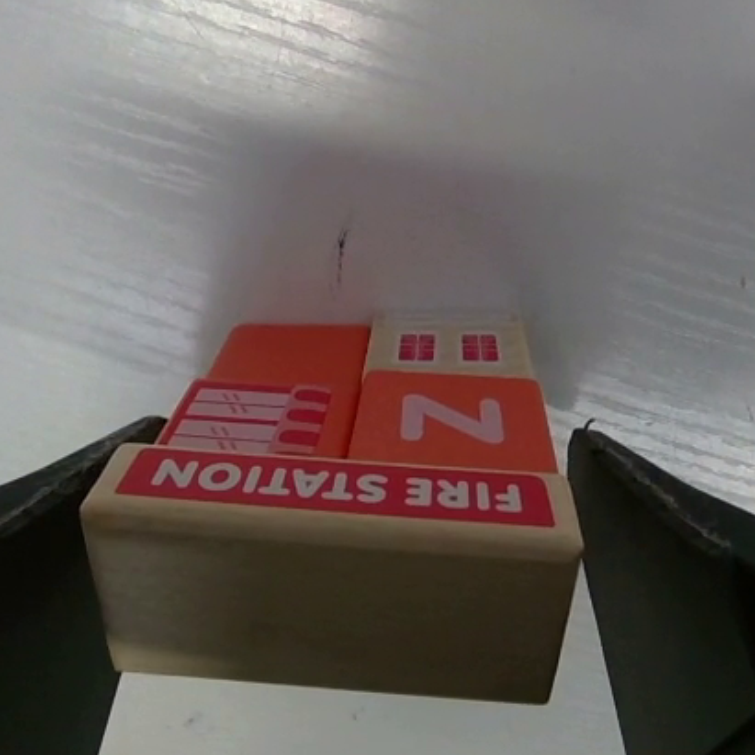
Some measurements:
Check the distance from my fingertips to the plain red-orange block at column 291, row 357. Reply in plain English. Straight-line range from the fingertips to the plain red-orange block at column 291, row 357: 2.5 cm.
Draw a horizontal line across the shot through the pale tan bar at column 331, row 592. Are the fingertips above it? Yes.
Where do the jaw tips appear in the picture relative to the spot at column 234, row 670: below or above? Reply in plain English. In the picture, the jaw tips are above the spot at column 234, row 670.
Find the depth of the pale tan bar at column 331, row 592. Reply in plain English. Along the camera's viewing axis, the pale tan bar at column 331, row 592 is 8.9 cm out.
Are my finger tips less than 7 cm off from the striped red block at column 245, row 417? yes
